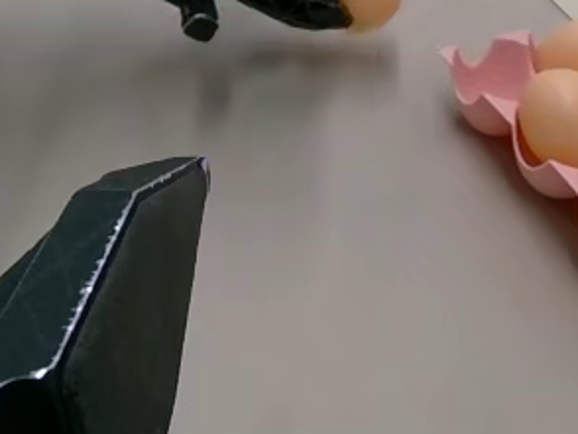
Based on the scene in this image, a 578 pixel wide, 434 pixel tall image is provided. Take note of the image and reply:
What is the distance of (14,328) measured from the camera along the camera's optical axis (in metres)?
0.07

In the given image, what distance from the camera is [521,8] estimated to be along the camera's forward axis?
1.416ft

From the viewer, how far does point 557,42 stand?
0.35m

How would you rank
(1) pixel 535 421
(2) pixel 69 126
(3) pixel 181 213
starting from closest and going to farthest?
1. (3) pixel 181 213
2. (1) pixel 535 421
3. (2) pixel 69 126

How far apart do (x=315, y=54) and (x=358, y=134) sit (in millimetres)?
57

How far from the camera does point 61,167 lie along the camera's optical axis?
11.92 inches

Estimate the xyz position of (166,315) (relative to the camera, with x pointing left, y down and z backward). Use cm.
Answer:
(1.3, 1.0, -8.5)

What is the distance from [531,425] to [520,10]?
0.853ft

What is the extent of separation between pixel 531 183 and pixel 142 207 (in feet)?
0.90

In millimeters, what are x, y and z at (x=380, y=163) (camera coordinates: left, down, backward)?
(-40, -23, -331)

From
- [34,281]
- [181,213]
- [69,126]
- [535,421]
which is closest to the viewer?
[34,281]

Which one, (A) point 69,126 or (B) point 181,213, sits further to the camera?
(A) point 69,126

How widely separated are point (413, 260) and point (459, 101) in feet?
0.29

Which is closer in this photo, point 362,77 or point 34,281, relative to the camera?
point 34,281

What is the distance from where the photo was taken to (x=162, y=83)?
0.34m

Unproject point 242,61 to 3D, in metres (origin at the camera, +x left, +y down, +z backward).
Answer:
(0.021, -0.073, -0.362)

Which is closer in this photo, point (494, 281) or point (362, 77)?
point (494, 281)

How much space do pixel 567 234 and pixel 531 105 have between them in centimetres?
5.7

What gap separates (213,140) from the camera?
0.33 metres

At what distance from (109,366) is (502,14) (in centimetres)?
40.2

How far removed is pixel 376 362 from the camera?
10.48 inches

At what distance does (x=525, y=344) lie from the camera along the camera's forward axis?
0.917ft

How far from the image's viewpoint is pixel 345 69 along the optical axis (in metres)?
0.37
